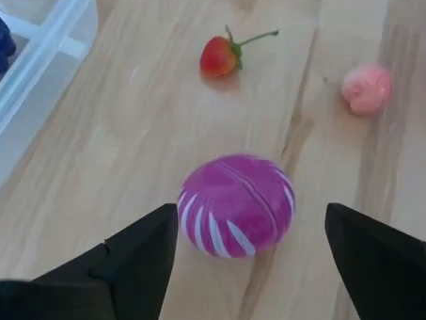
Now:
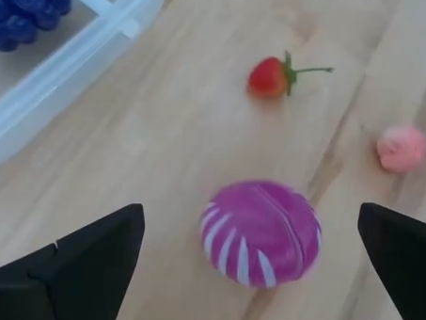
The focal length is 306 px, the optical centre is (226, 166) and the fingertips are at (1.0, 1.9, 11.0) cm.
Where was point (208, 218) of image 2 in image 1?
[180, 203]
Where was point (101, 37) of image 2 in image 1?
[35, 59]
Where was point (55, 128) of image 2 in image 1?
[30, 158]
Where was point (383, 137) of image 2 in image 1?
[344, 83]
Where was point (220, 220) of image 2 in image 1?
[189, 202]
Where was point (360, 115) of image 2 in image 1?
[321, 68]
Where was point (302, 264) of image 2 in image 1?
[276, 226]
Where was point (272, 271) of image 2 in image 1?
[247, 239]
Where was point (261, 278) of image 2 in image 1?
[240, 247]
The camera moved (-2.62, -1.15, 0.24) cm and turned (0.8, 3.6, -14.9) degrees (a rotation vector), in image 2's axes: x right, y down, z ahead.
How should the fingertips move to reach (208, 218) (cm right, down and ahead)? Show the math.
In image 1: (180, 203)
Lens distortion: small
With the camera's turn undone = (180, 203) rotated by (-0.8, -3.6, 14.9) degrees = (152, 192)
Disparity in x = 152 − 208 = -56 px
Pixels from centre = 152 − 226 = -74 px
Depth = (focal length × move right − pixels from centre × move ahead) / disparity = (306 × (-2.62) − (-74) × 0.24) / (-56) = (-801.72 − (-17.76)) / (-56) = -783.96 / (-56) = 14.0 cm
Right of the camera = (x − centre x) × depth / focal length = (208 − 226) × 14.0 / 306 = -0.8 cm
Down from the camera = (y − centre y) × depth / focal length = (218 − 166) × 14.0 / 306 = 2.4 cm
Offset = (right, down, depth) − fingertips = (-0.8, 2.4, 14.0) − (1.0, 1.9, 11.0) = (-1.8, 0.5, 3.0) cm
Between the fingers? no
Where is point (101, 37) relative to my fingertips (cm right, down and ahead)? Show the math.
In image 1: (35, 59)
Lens distortion: small
With the camera's turn undone = (35, 59) rotated by (-0.8, -3.6, 14.9) degrees = (44, 10)
Disparity in x = 44 − 101 = -57 px
Pixels from centre = 44 − 226 = -182 px
Depth = (focal length × move right − pixels from centre × move ahead) / disparity = (306 × (-2.62) − (-182) × 0.24) / (-57) = (-801.72 − (-43.68)) / (-57) = -758.04 / (-57) = 13.3 cm
Right of the camera = (x − centre x) × depth / focal length = (101 − 226) × 13.3 / 306 = -5.4 cm
Down from the camera = (y − centre y) × depth / focal length = (37 − 166) × 13.3 / 306 = -5.6 cm
Offset = (right, down, depth) − fingertips = (-5.4, -5.6, 13.3) − (1.0, 1.9, 11.0) = (-6.4, -7.5, 2.3) cm
Between the fingers? no
